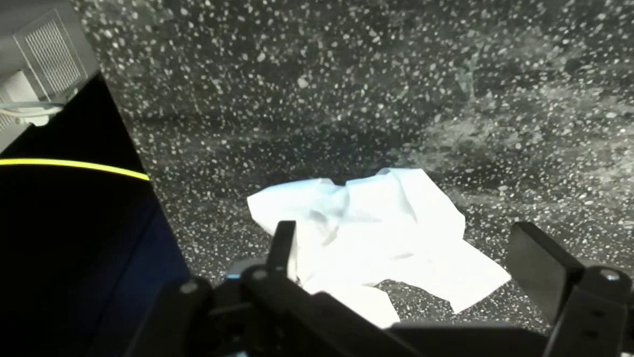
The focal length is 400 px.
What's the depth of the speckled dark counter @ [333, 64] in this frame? Roughly 166 mm from the viewpoint.
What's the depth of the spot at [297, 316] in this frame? Roughly 89 mm from the viewpoint.
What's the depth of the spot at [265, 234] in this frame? Roughly 244 mm from the viewpoint.
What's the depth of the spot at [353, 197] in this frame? Roughly 187 mm from the viewpoint.
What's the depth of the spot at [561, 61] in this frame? Roughly 158 mm from the viewpoint.
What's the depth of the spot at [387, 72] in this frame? Roughly 167 mm from the viewpoint.
